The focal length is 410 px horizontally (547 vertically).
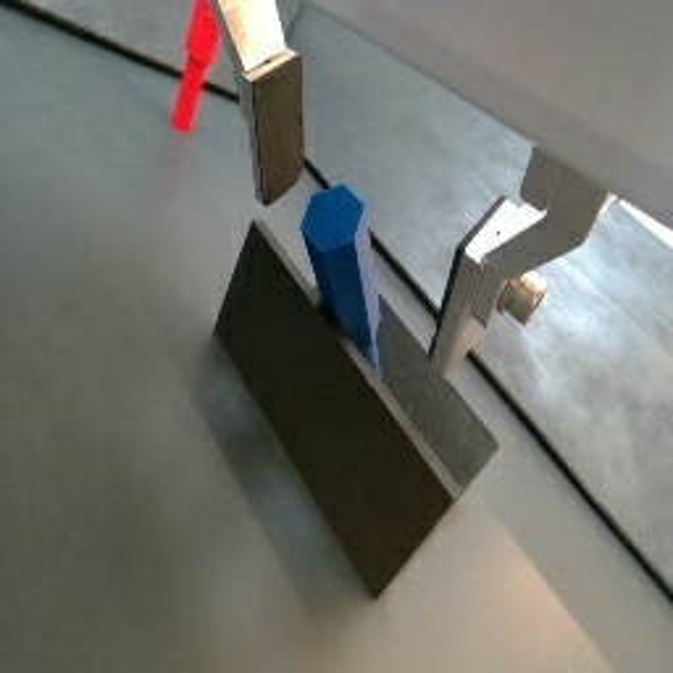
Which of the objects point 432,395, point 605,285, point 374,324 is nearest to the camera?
point 374,324

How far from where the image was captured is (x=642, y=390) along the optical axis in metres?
0.33

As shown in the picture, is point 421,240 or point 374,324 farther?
point 421,240

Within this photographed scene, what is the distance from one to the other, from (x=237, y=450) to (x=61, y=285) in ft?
0.29

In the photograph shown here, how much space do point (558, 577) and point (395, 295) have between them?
0.20m

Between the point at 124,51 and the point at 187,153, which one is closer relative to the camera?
the point at 187,153

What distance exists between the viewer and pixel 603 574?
260mm

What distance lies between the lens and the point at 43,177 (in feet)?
0.68

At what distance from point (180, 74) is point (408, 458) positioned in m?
0.40

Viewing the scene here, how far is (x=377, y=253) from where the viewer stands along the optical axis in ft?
1.34

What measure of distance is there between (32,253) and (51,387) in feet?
0.19

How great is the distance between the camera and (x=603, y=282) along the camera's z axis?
1.201ft

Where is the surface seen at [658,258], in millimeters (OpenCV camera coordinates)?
(297, -54, 367)

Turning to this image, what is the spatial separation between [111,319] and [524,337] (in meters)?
0.32

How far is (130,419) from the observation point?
0.487 feet

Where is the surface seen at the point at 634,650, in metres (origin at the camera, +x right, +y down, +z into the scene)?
(0.170, 0.130, 0.227)

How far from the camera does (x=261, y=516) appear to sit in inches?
6.02

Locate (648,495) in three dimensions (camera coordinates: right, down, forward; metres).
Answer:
(0.240, 0.088, 0.306)

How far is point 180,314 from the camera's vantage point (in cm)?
19.8

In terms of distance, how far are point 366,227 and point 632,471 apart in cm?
29.7

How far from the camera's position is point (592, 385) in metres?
0.34

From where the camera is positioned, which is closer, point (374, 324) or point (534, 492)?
point (374, 324)

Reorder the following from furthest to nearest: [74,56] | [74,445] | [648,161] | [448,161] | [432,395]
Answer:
[448,161] → [74,56] → [432,395] → [74,445] → [648,161]
